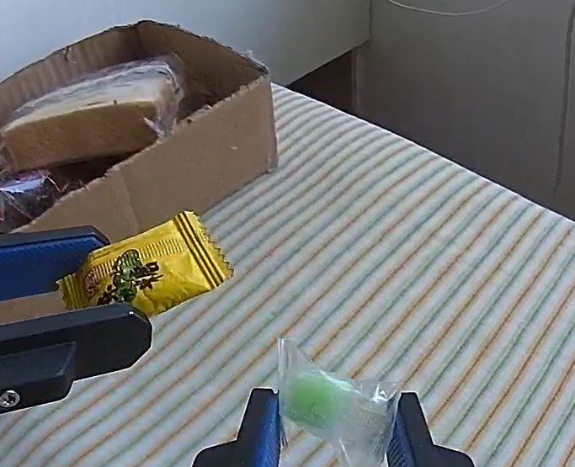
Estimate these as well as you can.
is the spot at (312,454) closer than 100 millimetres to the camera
Nope.
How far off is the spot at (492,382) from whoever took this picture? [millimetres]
202 millimetres.
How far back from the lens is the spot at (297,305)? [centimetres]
24.0 centimetres.
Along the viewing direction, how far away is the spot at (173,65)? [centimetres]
31.0 centimetres.
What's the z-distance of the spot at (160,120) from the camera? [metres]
0.270 metres.
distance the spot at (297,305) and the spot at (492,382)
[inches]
3.8 inches.
